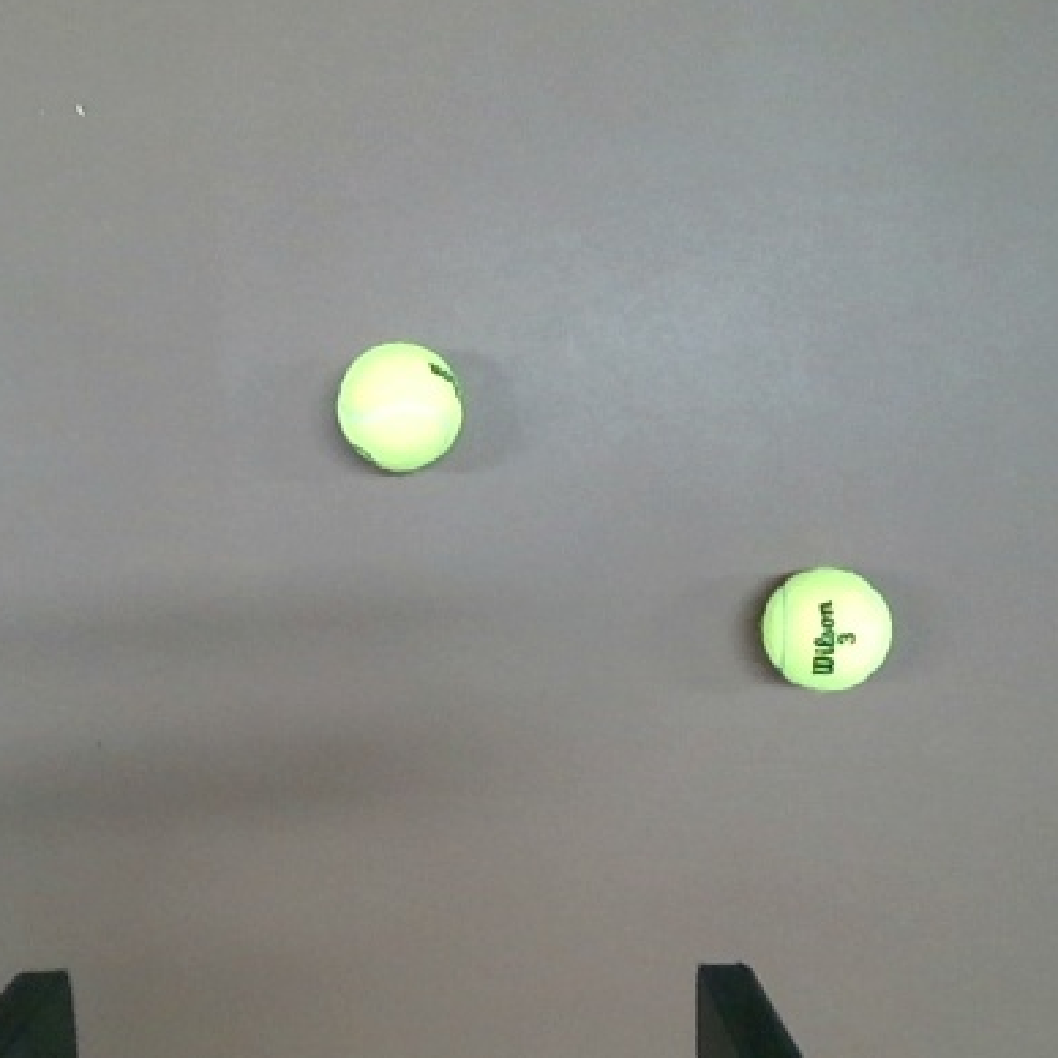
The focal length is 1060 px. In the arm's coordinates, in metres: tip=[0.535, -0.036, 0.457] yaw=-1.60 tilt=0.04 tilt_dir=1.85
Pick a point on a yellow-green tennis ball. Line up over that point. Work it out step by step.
Yellow-green tennis ball: pixel (399, 407)
Where the gripper would land: (462, 601)
Error right in the picture ~ -0.029 m
Error up in the picture ~ 0.109 m
Picture right, in the arm's axes = (cos(yaw), sin(yaw)) = (cos(-1.60), sin(-1.60)) = (-0.029, -1.000)
Picture up, in the arm's axes = (-sin(yaw), cos(yaw)) = (1.000, -0.029)
Move = error right * picture right + error up * picture up = -0.029 * (-0.029, -1.000) + 0.109 * (1.000, -0.029) = (0.110, 0.026) m
Goal = tip + move = (0.535, -0.036) + (0.110, 0.026) = (0.645, -0.010) m
Length of the move = sqrt(0.110**2 + 0.026**2) = 0.113 m
Lined up already (within 0.02 m)? 0.113 >= 0.02, so no
